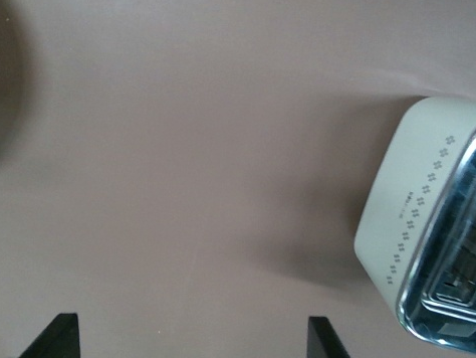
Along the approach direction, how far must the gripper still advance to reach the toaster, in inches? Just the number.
8
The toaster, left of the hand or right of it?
right
